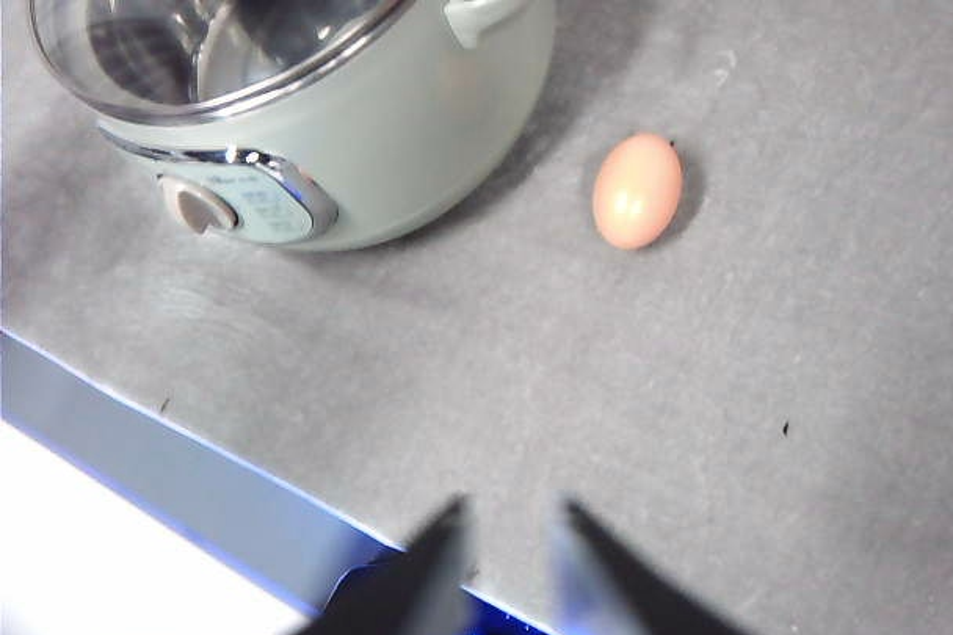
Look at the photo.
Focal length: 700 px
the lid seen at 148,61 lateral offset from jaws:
Left by 20.1 cm.
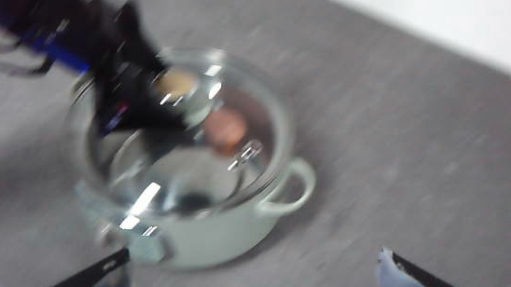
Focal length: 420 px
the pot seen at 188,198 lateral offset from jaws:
Left by 8.2 cm.
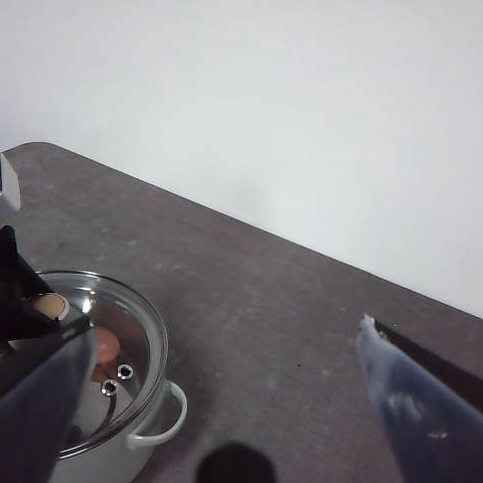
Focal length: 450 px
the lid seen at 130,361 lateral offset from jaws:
Left by 11.1 cm.
